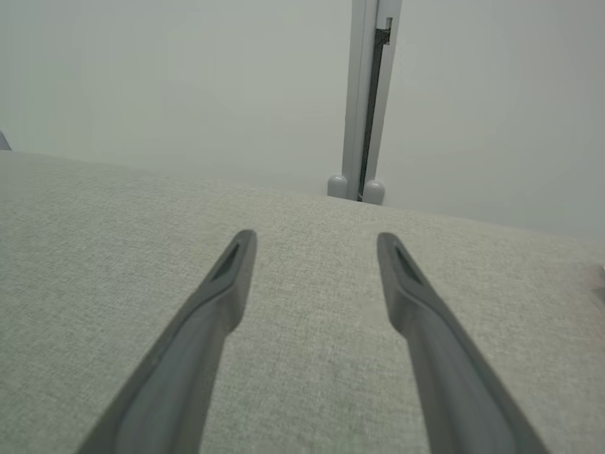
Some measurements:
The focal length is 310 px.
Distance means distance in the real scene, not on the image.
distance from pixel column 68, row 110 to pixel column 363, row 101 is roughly six hundred seventy millimetres
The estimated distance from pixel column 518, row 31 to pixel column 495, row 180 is two hundred seventeen millimetres.
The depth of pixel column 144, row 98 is six hundred twenty millimetres.
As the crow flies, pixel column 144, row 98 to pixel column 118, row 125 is one hundred twelve millimetres.
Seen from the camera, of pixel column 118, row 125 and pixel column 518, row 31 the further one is pixel column 118, row 125.
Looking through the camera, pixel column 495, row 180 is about four hundred eighty-five millimetres away.
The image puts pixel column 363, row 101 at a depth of four hundred ninety-one millimetres.
